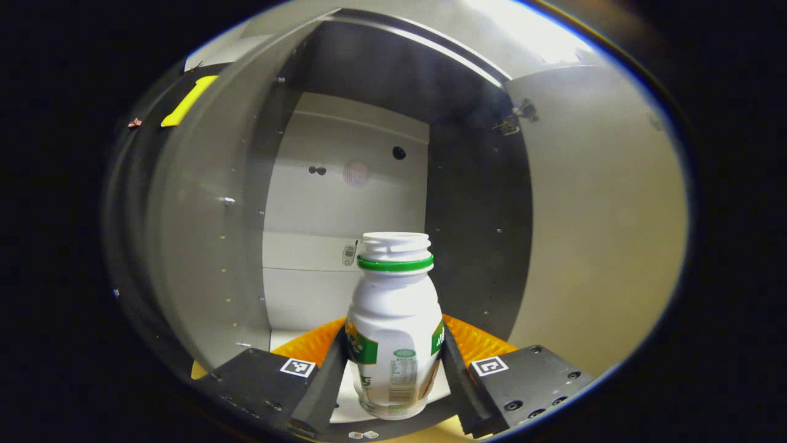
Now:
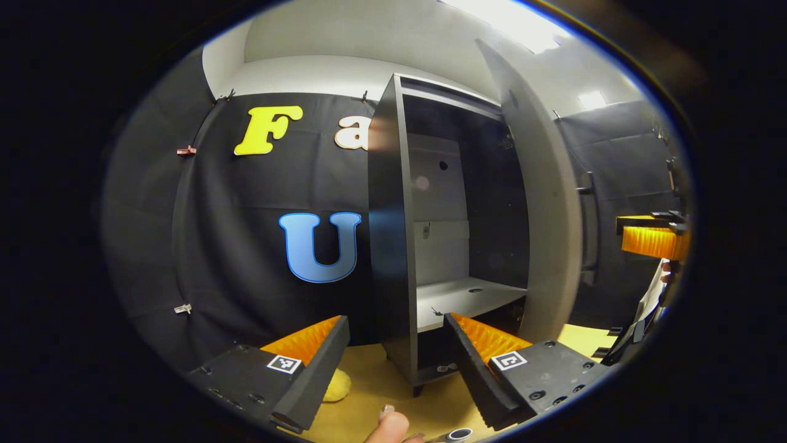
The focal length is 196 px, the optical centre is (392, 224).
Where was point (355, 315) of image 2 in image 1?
hidden
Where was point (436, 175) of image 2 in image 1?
[383, 165]
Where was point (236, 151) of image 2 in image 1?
[163, 123]
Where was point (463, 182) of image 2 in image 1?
[427, 182]
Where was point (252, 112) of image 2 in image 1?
[198, 81]
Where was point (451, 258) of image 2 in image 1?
hidden
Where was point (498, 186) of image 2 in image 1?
[486, 194]
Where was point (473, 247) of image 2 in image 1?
hidden
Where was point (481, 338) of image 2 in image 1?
on the gripper
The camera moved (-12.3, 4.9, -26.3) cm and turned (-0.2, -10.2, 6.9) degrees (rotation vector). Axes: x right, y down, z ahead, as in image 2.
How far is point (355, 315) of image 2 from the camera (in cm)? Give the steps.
Match in image 1: hidden, so can't triangulate
Depth ≈ 72.4 cm
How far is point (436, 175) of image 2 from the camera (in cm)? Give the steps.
Match in image 1: (383, 165)
Lens distortion: too large to triangulate
Depth ≈ 69.0 cm
